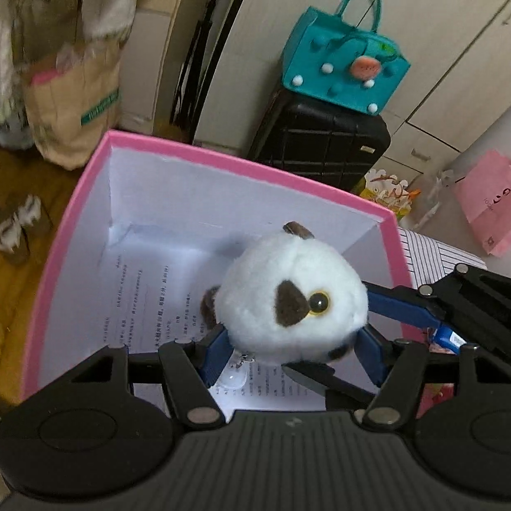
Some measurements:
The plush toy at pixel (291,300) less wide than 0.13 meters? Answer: Yes
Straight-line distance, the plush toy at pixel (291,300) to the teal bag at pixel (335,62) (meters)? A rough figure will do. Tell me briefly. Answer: They're about 0.71 meters apart.
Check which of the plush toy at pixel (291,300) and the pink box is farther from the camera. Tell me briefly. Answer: That's the pink box.
